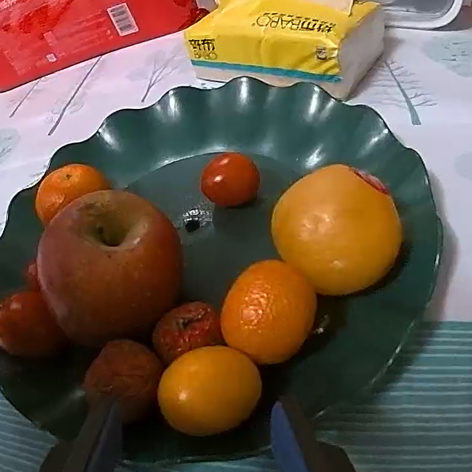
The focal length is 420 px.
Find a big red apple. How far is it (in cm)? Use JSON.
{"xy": [107, 255], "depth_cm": 15.4}
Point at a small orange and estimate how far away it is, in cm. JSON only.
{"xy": [268, 311], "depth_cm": 14.4}
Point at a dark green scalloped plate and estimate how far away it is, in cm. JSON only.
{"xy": [153, 152], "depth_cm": 26.4}
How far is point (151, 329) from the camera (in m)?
0.167
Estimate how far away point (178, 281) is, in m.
0.168
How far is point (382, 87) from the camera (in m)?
0.255
